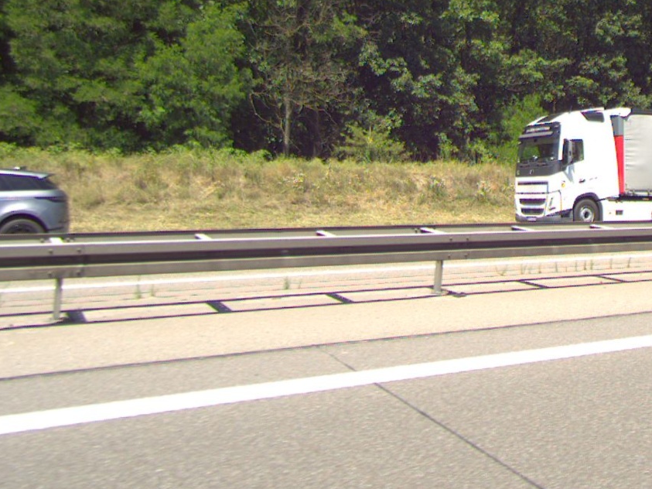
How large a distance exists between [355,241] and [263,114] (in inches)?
1676

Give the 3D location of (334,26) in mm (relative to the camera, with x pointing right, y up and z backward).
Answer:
(453, 11108, -40147)

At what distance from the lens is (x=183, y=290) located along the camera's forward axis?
29.1ft

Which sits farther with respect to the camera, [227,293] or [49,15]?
[49,15]

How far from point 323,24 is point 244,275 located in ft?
124

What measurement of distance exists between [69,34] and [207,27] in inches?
227

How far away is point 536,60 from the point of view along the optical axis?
166 feet

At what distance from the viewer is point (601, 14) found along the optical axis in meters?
50.0

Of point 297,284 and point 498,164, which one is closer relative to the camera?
point 297,284

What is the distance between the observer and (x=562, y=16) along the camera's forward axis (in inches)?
2095

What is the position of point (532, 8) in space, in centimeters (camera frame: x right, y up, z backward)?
(1427, 1573, -5048)

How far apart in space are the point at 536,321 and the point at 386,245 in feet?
6.66

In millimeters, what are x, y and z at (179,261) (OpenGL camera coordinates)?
(-1331, -130, -7531)

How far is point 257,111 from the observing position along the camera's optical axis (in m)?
49.8

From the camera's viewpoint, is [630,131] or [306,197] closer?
[630,131]

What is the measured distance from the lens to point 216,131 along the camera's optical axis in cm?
3417

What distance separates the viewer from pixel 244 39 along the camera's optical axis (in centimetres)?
4284

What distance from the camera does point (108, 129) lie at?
3524 centimetres

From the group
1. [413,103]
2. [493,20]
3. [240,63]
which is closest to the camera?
[240,63]

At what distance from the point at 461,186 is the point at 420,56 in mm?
12955

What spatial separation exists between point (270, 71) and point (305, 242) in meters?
36.8

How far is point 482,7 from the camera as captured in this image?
46.6 m

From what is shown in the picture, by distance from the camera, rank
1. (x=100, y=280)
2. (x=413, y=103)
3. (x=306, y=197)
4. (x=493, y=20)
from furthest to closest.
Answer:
(x=493, y=20) > (x=413, y=103) > (x=306, y=197) > (x=100, y=280)
